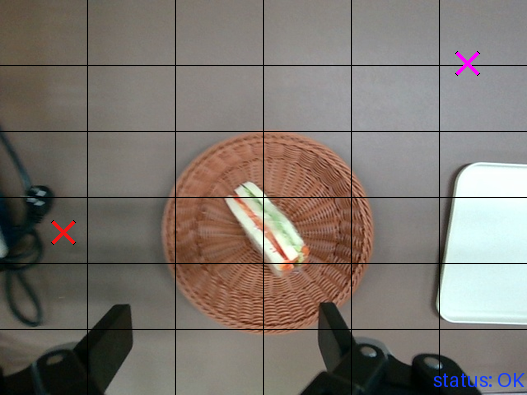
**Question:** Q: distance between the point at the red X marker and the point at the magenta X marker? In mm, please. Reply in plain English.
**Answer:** Approximately 656 mm.

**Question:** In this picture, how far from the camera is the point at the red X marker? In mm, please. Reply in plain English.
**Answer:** That's 492 mm.

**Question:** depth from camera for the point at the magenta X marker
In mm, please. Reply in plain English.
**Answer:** 462 mm.

